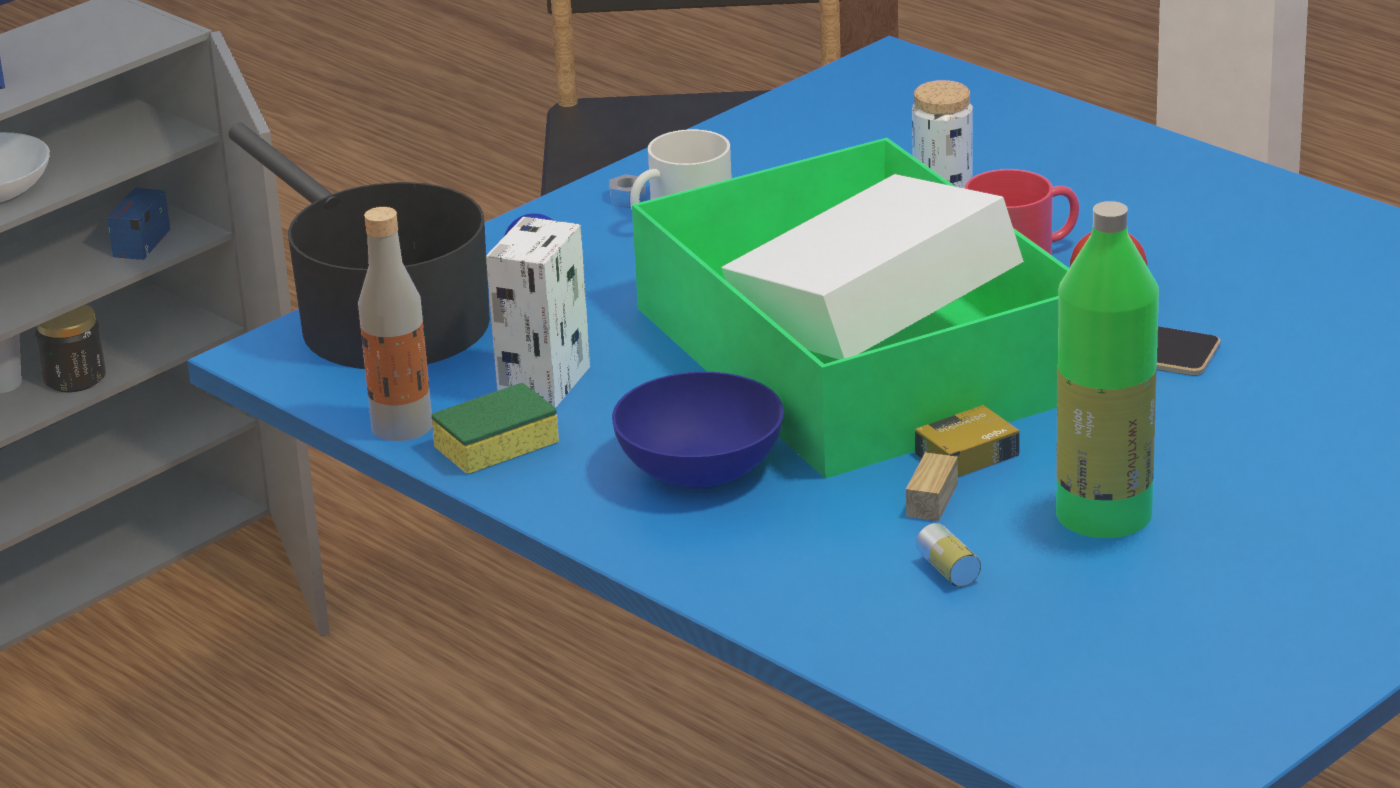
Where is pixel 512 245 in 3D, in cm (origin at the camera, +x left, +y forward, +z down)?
(18.2, 317.5, -14.4)

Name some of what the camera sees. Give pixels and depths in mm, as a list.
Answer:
- battery (948, 555): 2899 mm
- nut (624, 190): 3592 mm

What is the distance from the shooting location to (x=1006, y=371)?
10.258 feet

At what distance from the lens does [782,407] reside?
10.111 feet

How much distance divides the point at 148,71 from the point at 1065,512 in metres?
1.873

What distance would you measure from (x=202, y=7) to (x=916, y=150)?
118.86 inches

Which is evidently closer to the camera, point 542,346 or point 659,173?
point 542,346

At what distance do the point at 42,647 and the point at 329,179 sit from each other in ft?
4.709

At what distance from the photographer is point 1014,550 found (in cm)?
295.6

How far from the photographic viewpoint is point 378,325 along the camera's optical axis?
3.114m

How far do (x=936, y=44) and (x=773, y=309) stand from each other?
2874 mm

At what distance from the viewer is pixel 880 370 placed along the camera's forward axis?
3054mm

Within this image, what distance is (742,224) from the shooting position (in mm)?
3403

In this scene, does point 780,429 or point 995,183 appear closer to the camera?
point 780,429

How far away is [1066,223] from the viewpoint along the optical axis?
3445mm

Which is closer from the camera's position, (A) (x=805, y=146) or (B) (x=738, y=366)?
(B) (x=738, y=366)

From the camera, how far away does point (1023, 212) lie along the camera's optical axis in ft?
11.028

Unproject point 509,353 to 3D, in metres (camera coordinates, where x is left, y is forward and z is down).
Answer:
(0.187, 3.205, -0.040)
